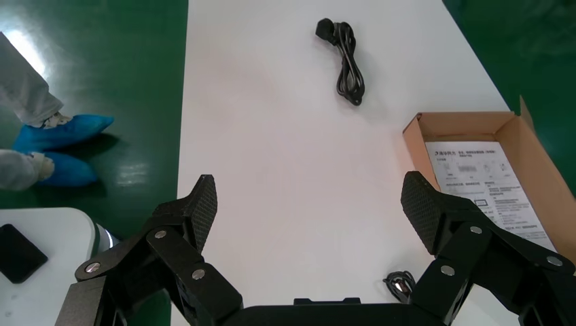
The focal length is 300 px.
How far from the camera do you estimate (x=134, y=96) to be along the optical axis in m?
1.27

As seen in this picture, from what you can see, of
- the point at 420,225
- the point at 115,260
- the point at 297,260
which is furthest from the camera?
the point at 297,260

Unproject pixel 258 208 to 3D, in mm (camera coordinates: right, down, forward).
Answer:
(-43, 57, 401)

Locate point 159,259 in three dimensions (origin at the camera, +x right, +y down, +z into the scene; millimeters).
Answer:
(-41, 29, 92)

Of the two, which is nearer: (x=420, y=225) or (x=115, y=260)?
(x=115, y=260)

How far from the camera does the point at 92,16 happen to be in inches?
58.00

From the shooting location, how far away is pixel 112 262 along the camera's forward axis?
0.290 ft

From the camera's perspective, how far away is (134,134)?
117.5 cm

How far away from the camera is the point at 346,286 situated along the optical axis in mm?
369

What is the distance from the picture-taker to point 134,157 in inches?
44.42

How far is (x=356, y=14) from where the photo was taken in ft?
2.20

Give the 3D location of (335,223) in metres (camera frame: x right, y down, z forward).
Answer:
(0.062, 0.079, 0.408)

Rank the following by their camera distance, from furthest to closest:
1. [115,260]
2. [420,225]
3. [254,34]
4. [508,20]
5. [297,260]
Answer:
1. [508,20]
2. [254,34]
3. [297,260]
4. [420,225]
5. [115,260]

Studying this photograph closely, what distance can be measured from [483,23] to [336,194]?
223.3 centimetres

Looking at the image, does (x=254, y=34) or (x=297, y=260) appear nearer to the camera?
(x=297, y=260)

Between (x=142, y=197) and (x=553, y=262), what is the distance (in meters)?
1.15

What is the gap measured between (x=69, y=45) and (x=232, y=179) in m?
1.45

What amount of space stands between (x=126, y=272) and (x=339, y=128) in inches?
17.18

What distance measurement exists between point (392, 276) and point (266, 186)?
201 mm

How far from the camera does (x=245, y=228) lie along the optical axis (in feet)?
1.26

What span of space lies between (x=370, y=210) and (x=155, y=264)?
1.206ft

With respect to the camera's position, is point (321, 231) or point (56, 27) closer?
point (321, 231)

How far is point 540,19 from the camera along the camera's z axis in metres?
2.17
